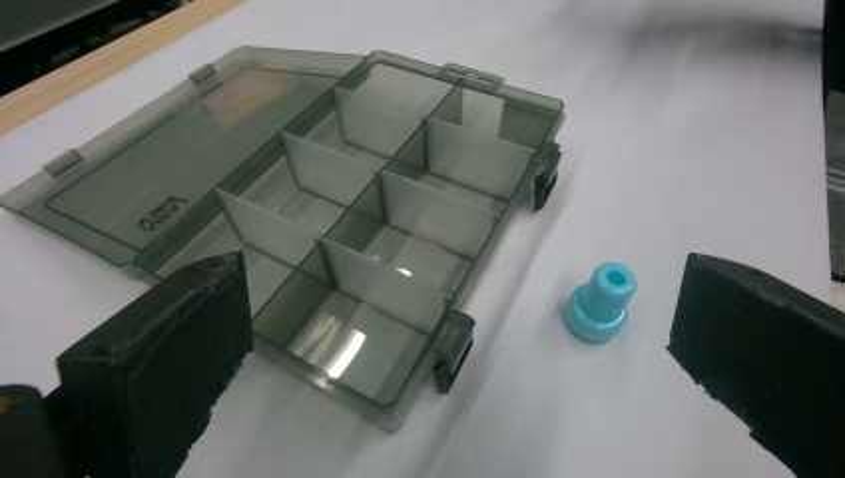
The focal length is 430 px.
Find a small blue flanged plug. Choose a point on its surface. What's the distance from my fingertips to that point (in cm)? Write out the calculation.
Where the fingertips would meet: pixel (459, 267), depth ~ 11.4 cm
Small blue flanged plug: pixel (596, 307), depth ~ 18.6 cm
Forward = object depth - fingertip depth = 18.6 - 11.4 = 7.2 cm
Right of the fingertips ~ 6.5 cm
Down from the fingertips ~ 2.2 cm
Total distance = sqrt(forward**2 + right**2 + down**2) = sqrt(7.2**2 + 6.5**2 + 2.2**2) = 9.9 cm
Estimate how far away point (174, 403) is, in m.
0.062
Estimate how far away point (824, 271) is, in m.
0.226
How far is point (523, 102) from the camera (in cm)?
25.8
